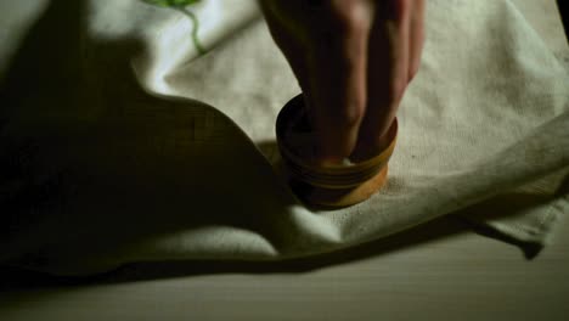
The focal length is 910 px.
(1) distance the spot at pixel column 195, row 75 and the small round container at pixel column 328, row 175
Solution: 16.1 cm.
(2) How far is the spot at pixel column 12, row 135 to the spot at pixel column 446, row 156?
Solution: 26.9 cm.
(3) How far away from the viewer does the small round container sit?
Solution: 49.5 cm.
